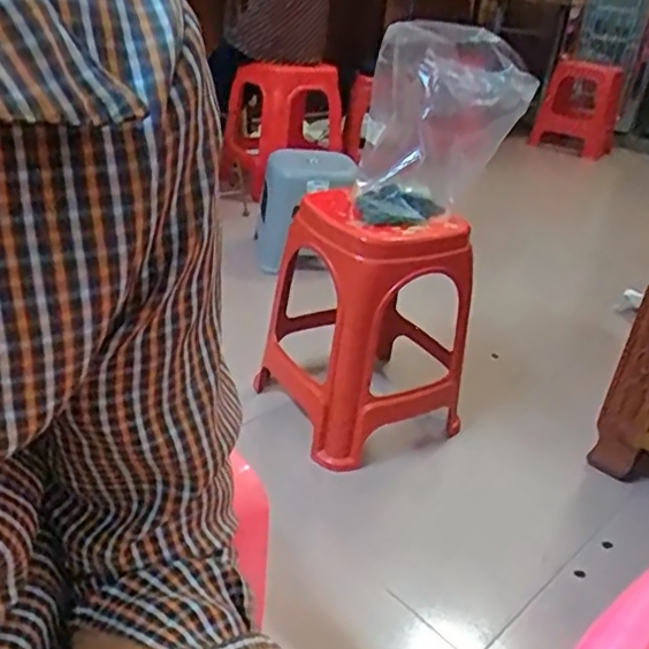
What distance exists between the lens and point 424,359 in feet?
4.522

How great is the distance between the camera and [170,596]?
1.042 ft

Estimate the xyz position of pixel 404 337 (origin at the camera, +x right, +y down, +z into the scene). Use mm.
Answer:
(169, 28, 1428)

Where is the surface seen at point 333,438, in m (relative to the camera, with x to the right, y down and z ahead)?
(0.015, 0.196, 1.158)

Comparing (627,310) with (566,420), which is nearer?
(566,420)

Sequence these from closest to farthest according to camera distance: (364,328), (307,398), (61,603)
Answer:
(61,603), (364,328), (307,398)

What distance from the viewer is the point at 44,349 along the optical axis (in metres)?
0.215

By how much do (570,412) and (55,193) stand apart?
121.6 cm

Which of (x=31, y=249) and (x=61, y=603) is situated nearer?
(x=31, y=249)

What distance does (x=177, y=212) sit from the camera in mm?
251

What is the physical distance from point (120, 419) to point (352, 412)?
2.859ft

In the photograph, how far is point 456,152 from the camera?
117.3 centimetres

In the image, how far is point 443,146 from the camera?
118.8 cm

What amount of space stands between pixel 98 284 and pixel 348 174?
1.649 m

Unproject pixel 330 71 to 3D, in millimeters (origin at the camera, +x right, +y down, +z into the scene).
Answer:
(22, -897, 2400)

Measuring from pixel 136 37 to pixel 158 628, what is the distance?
0.807 feet

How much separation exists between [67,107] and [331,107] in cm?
224.6

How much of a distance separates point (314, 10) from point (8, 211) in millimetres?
2117

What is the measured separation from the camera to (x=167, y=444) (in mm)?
290

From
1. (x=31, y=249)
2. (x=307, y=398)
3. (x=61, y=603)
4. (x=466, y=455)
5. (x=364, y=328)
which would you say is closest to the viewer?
(x=31, y=249)

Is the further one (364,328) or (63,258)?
(364,328)

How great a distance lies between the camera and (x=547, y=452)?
1.318 meters

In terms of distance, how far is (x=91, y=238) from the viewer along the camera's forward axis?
0.214 metres
